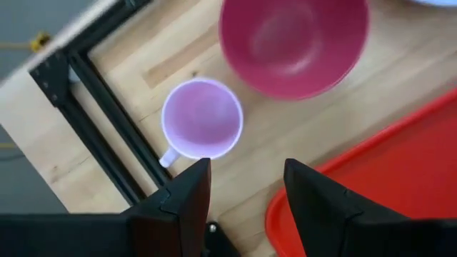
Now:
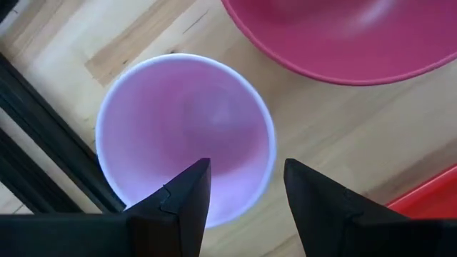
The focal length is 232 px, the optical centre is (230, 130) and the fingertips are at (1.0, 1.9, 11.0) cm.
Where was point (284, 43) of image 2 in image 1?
[255, 77]
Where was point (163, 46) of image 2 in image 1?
[190, 69]
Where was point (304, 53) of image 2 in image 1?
[265, 83]
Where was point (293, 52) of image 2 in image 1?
[259, 82]
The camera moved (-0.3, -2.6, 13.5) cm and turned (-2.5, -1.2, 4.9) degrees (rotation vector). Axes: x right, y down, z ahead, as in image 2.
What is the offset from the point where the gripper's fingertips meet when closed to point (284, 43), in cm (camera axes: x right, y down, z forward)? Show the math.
Match in image 1: (255, 77)
Lens distortion: small
Without the rotation = (255, 77) rotated by (2.5, 1.2, -4.9) degrees = (255, 64)
Shift in x = 255 - 284 = -29 px
Pixels from centre = 255 - 230 = 25 px
Depth = (focal length * move right - pixels from centre * move ahead) / shift = (232 * (-0.3) - 25 * 13.5) / (-29) = (-69.6 - 337.5) / (-29) = -407.1 / (-29) = 14.0 cm
Right of the camera = (x - centre x) * depth / focal length = (284 - 230) * 14.0 / 232 = 3.3 cm
Down from the camera = (y - centre y) * depth / focal length = (43 - 130) * 14.0 / 232 = -5.2 cm
Offset = (right, down, depth) - fingertips = (3.3, -5.2, 14.0) - (1.0, 1.9, 11.0) = (2.3, -7.1, 3.0) cm
Between the fingers? no
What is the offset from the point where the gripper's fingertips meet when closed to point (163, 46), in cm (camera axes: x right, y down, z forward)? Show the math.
Match in image 1: (190, 69)
Lens distortion: small
Without the rotation = (190, 69) rotated by (2.5, 1.2, -4.9) degrees = (189, 62)
Shift in x = 189 - 163 = 26 px
Pixels from centre = 189 - 230 = -41 px
Depth = (focal length * move right - pixels from centre * move ahead) / shift = (232 * (-0.3) - (-41) * 13.5) / 26 = (-69.6 - (-553.5)) / 26 = 483.9 / 26 = 18.6 cm
Right of the camera = (x - centre x) * depth / focal length = (163 - 230) * 18.6 / 232 = -5.4 cm
Down from the camera = (y - centre y) * depth / focal length = (46 - 130) * 18.6 / 232 = -6.7 cm
Offset = (right, down, depth) - fingertips = (-5.4, -6.7, 18.6) - (1.0, 1.9, 11.0) = (-6.4, -8.6, 7.6) cm
Between the fingers? no
